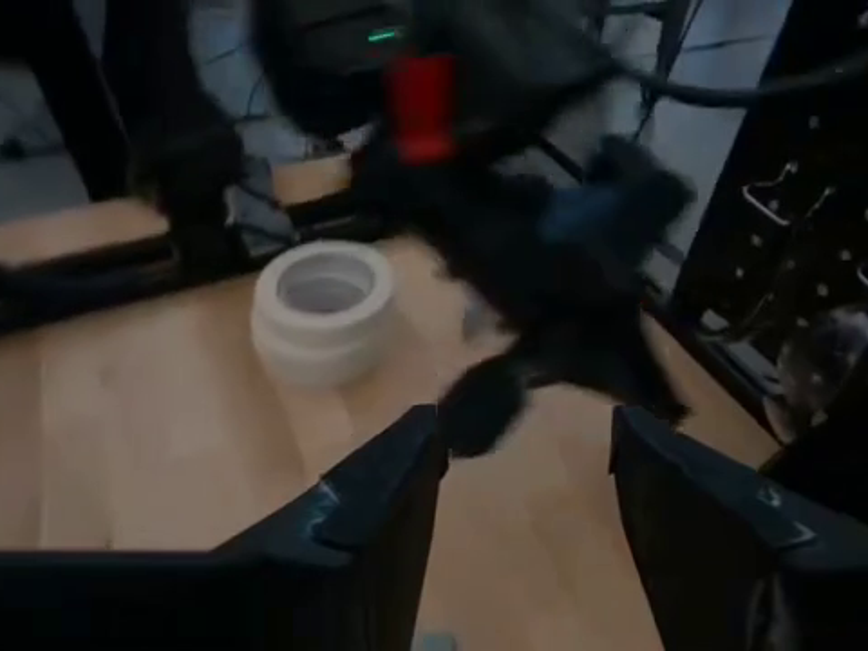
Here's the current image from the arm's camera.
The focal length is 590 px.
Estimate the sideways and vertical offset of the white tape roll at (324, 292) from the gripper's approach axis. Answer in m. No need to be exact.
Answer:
0.14 m to the left / 0.10 m down
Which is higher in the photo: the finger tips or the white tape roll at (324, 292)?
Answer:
the white tape roll at (324, 292)
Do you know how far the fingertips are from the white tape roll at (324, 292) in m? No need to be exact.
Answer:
0.44 m
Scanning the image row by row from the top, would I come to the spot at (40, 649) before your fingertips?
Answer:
no
